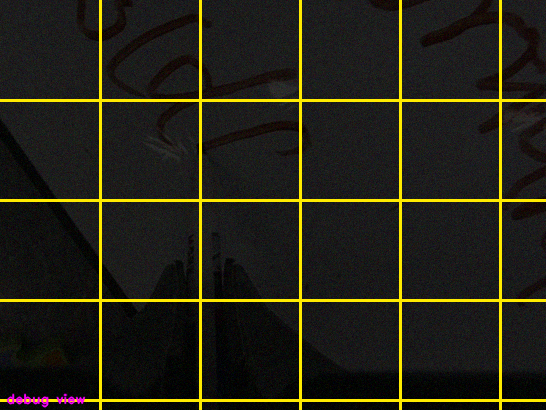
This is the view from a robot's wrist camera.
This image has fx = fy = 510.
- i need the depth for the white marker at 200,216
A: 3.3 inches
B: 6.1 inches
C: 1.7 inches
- B
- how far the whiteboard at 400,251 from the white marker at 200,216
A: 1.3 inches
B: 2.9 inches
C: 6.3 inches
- B
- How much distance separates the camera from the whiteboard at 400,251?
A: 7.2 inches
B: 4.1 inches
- A
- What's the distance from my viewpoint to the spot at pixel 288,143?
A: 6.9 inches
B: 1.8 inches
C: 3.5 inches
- A
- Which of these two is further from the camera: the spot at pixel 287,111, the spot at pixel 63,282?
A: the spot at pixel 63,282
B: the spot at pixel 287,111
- A
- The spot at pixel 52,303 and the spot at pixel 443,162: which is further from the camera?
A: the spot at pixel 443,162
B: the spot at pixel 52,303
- B
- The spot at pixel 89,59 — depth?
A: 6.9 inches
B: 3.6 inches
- A
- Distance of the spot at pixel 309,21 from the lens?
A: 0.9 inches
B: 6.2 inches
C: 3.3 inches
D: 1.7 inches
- B
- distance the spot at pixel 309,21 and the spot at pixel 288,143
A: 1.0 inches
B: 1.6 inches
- B
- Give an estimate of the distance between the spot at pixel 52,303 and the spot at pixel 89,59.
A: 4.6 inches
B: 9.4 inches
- A
